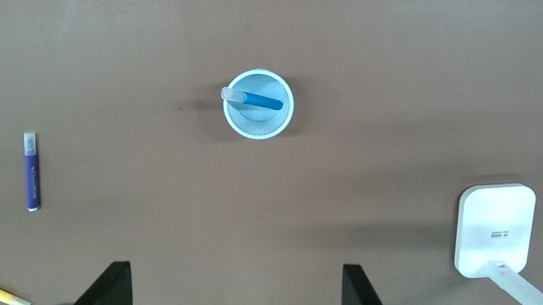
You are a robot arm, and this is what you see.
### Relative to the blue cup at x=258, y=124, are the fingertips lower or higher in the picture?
In the picture, the fingertips appear lower than the blue cup at x=258, y=124.

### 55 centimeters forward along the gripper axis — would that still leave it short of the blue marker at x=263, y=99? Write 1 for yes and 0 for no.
0

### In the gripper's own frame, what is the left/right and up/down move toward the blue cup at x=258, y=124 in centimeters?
Roughly 0.6 centimeters to the right and 4.2 centimeters up.

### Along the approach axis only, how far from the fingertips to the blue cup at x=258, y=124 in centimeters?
38.0 centimeters forward.

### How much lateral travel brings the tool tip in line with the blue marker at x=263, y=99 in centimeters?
Probably 1.3 centimeters to the right.

